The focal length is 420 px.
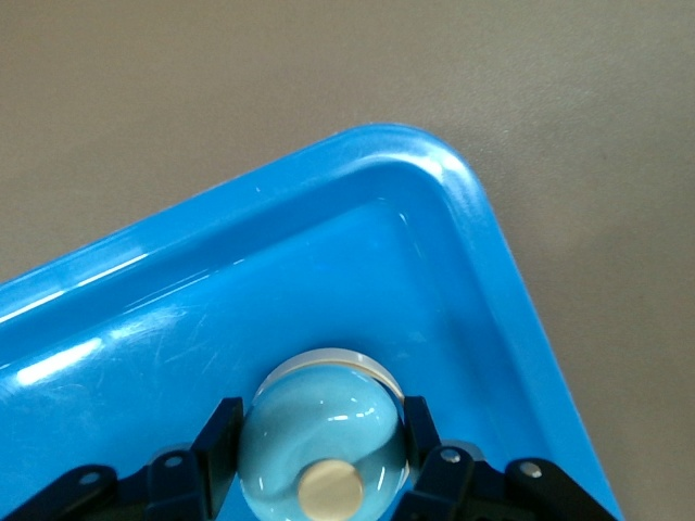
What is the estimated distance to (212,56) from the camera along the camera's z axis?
0.173m

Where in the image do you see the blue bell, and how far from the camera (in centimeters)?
(325, 435), 12.7 centimeters

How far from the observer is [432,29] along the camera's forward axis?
175mm

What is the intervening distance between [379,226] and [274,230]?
0.043 metres

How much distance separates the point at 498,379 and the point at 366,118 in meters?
0.117

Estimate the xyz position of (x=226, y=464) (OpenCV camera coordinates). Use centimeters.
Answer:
(-3.9, 6.4, 13.3)

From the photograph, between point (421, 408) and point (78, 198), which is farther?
point (78, 198)

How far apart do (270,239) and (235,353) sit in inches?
1.98

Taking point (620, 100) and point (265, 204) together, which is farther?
point (620, 100)

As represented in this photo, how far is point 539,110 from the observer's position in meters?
0.177

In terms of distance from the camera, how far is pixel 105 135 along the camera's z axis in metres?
0.173

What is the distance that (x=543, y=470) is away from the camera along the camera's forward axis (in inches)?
4.04

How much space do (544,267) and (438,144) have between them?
0.076 metres

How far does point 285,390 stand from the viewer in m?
0.136

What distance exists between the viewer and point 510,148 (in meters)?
0.177

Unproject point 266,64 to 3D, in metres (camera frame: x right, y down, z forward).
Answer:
(-0.035, -0.082, 0.173)

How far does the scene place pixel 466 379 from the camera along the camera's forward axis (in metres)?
0.177
